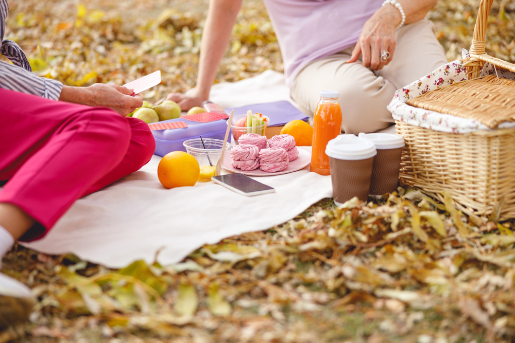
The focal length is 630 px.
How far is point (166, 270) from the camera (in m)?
1.100
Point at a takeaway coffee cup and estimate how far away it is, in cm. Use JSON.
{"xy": [350, 166], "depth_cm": 126.5}
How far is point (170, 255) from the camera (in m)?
1.136
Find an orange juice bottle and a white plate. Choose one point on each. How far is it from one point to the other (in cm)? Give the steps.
Orange juice bottle: at (324, 129), depth ≈ 141.5 cm
White plate: at (260, 173), depth ≈ 146.2 cm
Offset across the image ≈ 17.3 cm
Depth offset = 146.2 − 141.5 = 4.7 cm
Total distance = √(offset across the image² + depth offset²) = √(17.3² + 4.7²) = 17.9 cm
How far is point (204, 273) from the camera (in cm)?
110.7
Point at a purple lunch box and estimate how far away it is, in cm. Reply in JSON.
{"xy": [186, 134], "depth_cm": 156.6}
